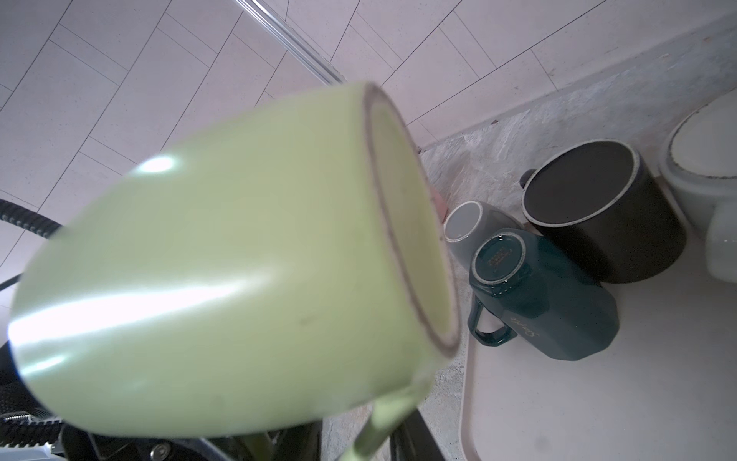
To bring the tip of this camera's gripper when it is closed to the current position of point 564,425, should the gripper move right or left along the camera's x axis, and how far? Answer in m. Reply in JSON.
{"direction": "right", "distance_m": 0.181}

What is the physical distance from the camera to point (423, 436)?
66 millimetres

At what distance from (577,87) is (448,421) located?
0.479 metres

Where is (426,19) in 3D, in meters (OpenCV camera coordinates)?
(0.126, -0.379, 0.455)

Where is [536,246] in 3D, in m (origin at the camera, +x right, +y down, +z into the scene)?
(0.140, -0.002, 0.198)

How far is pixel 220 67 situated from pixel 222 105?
80 mm

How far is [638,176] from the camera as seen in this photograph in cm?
17.5

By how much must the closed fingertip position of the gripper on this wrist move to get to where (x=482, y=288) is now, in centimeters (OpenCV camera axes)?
(11.0, -1.8, 12.4)

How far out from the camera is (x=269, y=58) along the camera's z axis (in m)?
0.661

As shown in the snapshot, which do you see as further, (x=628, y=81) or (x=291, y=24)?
(x=291, y=24)

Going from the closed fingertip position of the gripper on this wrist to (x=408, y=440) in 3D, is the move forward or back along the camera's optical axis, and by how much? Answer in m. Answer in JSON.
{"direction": "back", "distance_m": 0.029}

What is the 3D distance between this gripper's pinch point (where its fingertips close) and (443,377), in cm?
29.3

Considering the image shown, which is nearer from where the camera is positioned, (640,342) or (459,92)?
(640,342)

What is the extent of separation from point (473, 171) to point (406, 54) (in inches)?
10.70

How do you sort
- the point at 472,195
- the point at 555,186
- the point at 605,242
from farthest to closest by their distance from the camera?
1. the point at 472,195
2. the point at 555,186
3. the point at 605,242

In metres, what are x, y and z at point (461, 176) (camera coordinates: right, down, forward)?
(0.215, -0.136, 0.520)

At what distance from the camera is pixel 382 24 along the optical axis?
50.5 cm

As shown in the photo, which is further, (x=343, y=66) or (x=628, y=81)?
(x=343, y=66)

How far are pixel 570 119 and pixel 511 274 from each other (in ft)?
1.031

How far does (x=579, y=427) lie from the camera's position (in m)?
0.211

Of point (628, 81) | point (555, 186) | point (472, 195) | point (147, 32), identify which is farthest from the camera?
point (147, 32)

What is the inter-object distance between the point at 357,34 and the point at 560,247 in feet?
1.897

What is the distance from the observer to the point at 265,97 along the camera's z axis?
2.195 ft

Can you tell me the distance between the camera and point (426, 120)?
0.675 metres

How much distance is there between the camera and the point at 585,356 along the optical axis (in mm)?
227

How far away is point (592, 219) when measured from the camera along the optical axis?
7.35 inches

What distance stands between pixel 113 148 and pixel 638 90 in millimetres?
917
